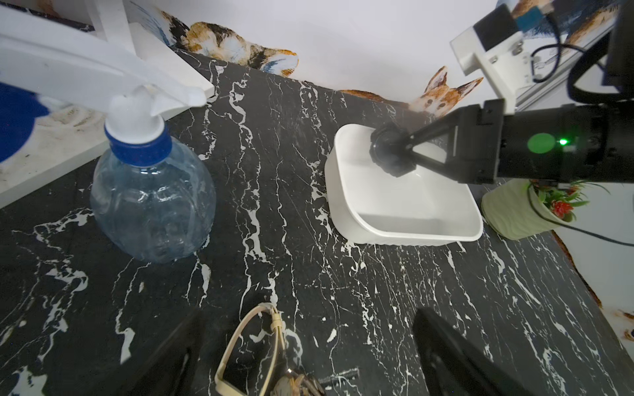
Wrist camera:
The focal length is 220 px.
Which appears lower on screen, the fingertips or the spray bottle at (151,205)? The fingertips are lower in the image.
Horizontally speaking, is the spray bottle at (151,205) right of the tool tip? No
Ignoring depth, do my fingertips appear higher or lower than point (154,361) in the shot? The fingertips are higher in the shot.
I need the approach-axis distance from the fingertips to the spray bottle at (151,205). Close to 6.4 cm.
